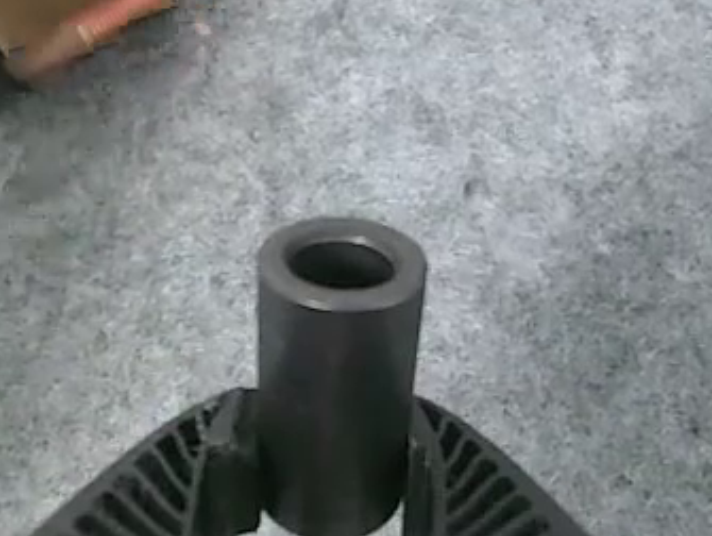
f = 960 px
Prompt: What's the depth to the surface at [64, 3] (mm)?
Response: 278 millimeters.

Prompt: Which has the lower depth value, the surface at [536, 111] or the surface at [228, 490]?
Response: The surface at [228, 490].

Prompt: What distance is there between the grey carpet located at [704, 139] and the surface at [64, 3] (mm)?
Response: 181 millimeters.

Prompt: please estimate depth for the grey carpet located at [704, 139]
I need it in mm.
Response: 244 millimeters.

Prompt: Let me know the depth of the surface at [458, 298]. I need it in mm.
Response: 240 millimeters.

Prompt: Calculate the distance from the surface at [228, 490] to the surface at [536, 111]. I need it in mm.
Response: 167 millimeters.

